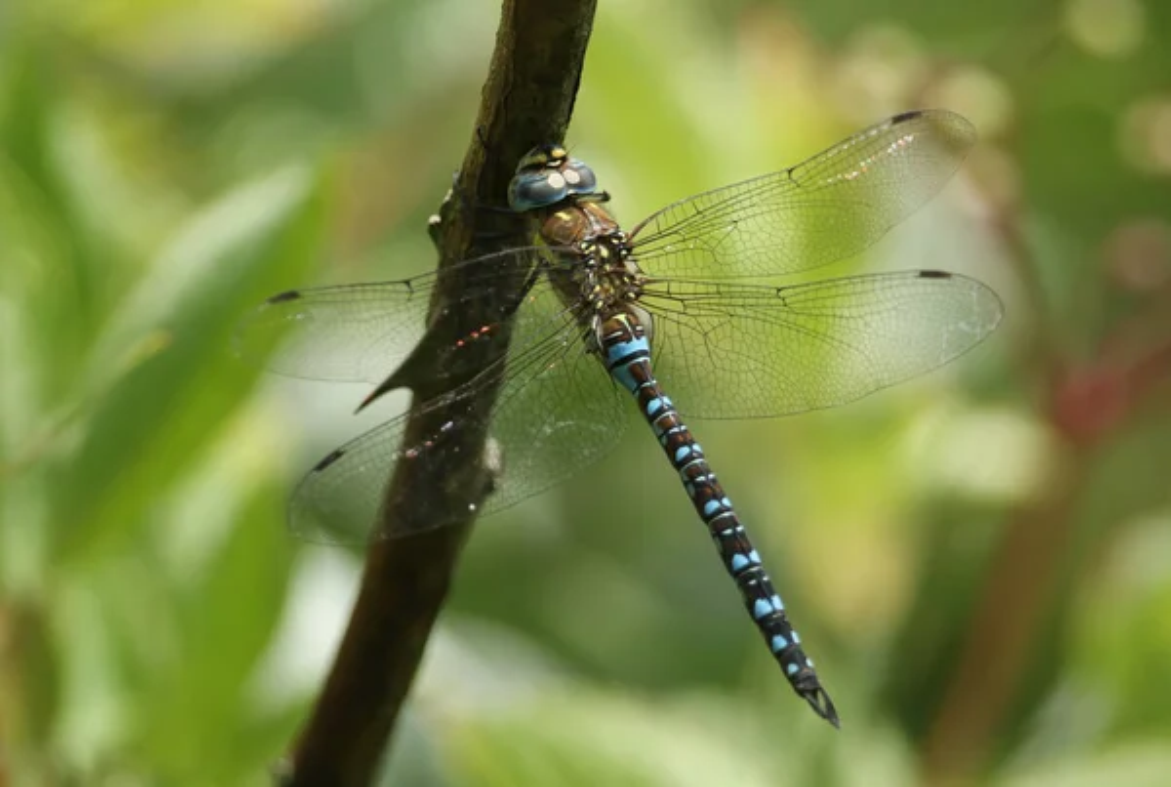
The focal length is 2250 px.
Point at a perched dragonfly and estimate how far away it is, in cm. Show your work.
Pixel: (652, 329)
Endpoints: (278, 370), (986, 288)
Size in pixels = √((986 - 278)² + (370 - 288)²) = 713 px
True size ≈ 6.9 cm
Depth = focal length × true size / size in pixels = 2250 × 6.9 / 713 = 21.8 cm
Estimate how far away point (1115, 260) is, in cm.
24.8
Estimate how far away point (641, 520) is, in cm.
26.2
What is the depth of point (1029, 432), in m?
0.24
